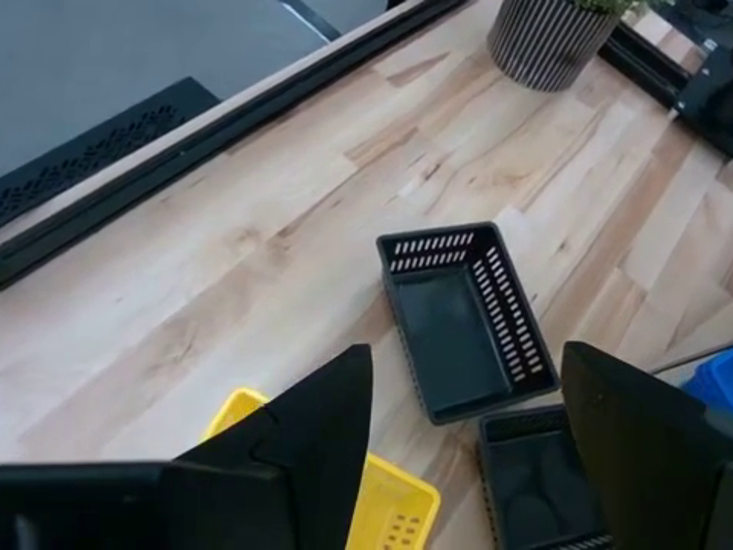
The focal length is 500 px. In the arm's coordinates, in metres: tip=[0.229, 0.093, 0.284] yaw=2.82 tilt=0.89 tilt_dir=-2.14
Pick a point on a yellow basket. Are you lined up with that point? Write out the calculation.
Yellow basket: at (397, 503)
Going straight down, the gripper lands at: (317, 496)
Offset right in the picture ~ 0.057 m
Offset up in the picture ~ -0.003 m
Picture right, in the arm's axes = (cos(yaw), sin(yaw)) = (cos(2.82), sin(2.82)) = (-0.949, 0.316)
Picture up, in the arm's axes = (-sin(yaw), cos(yaw)) = (-0.316, -0.949)
Move = offset right * picture right + offset up * picture up = 0.057 * (-0.949, 0.316) + (-0.003) * (-0.316, -0.949) = (-0.053, 0.021) m
Goal = tip + move = (0.229, 0.093) + (-0.053, 0.021) = (0.176, 0.114) m
Length of the move = sqrt((-0.053)**2 + 0.021**2) = 0.057 m
Lined up (within 0.02 m)? 0.057 >= 0.02, so no
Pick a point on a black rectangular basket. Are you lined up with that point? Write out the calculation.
Black rectangular basket: at (483, 367)
Going straight down, the gripper lands at: (317, 496)
Offset right in the picture ~ 0.133 m
Offset up in the picture ~ 0.110 m
Picture right, in the arm's axes = (cos(yaw), sin(yaw)) = (cos(2.82), sin(2.82)) = (-0.949, 0.316)
Picture up, in the arm's axes = (-sin(yaw), cos(yaw)) = (-0.316, -0.949)
Move = offset right * picture right + offset up * picture up = 0.133 * (-0.949, 0.316) + 0.110 * (-0.316, -0.949) = (-0.161, -0.062) m
Goal = tip + move = (0.229, 0.093) + (-0.161, -0.062) = (0.068, 0.031) m
Length of the move = sqrt((-0.161)**2 + (-0.062)**2) = 0.173 m
Lined up (within 0.02 m)? 0.173 >= 0.02, so no
